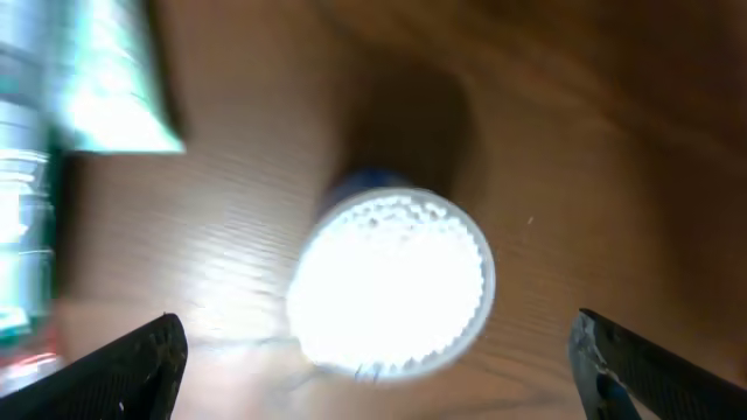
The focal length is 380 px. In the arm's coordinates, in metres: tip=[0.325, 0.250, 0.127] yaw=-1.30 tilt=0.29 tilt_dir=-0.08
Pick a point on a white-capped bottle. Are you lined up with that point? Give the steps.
White-capped bottle: at (391, 286)
Going straight down, the gripper lands at: (356, 276)
Error right in the image ≈ 0.013 m
Error up in the image ≈ -0.005 m
Image right, in the arm's axes = (cos(yaw), sin(yaw)) = (cos(-1.30), sin(-1.30)) = (0.267, -0.964)
Image up, in the arm's axes = (-sin(yaw), cos(yaw)) = (0.964, 0.267)
Move = error right × image right + error up × image up = 0.013 × (0.267, -0.964) + (-0.005) × (0.964, 0.267) = (-0.001, -0.014) m
New position = tip + move = (0.325, 0.250) + (-0.001, -0.014) = (0.324, 0.236) m
Distance to move = √((-0.001)² + (-0.014)²) = 0.014 m
Lined up (within 0.02 m)? 0.014 < 0.02, so yes
